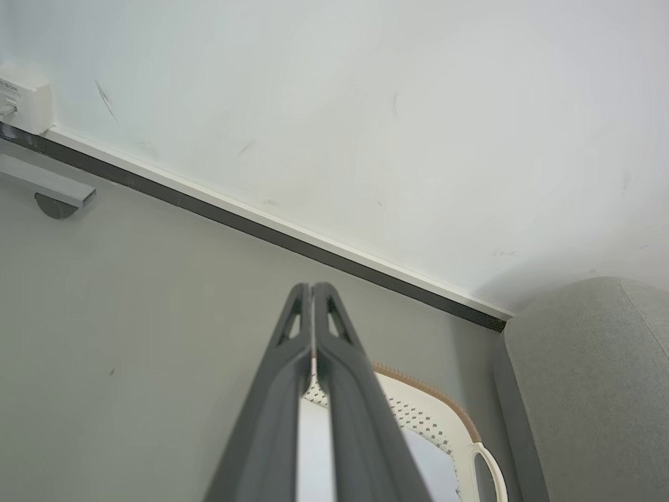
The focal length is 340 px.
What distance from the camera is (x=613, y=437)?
1.514 feet

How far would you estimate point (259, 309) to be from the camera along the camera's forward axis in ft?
2.089

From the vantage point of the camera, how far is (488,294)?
32.87 inches

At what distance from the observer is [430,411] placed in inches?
19.66

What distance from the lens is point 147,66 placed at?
0.550 m

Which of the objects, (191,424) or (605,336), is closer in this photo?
(191,424)

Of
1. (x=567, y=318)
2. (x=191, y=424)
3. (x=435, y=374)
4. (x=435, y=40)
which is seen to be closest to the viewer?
(x=191, y=424)

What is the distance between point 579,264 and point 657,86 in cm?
35.7

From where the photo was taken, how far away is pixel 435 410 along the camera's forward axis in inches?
19.47

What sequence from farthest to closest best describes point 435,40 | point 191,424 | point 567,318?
point 567,318
point 435,40
point 191,424

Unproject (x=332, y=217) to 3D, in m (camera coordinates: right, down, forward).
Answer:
(-0.006, -0.071, 0.722)

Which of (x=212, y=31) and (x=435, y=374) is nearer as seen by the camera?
(x=212, y=31)

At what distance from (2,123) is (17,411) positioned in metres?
0.552

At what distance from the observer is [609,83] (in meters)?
0.530

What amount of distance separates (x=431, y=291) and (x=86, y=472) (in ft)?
2.354

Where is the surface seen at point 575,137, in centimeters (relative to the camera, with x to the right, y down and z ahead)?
(39.1, -18.4, 58.5)

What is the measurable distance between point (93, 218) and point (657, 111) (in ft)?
3.181

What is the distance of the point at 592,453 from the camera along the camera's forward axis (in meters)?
0.475

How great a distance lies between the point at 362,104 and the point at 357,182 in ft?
0.467

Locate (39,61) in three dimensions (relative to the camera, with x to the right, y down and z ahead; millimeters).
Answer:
(-518, -336, 548)

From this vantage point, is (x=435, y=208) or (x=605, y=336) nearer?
(x=605, y=336)

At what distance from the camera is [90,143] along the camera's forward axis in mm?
639

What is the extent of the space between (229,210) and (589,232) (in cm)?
72.5
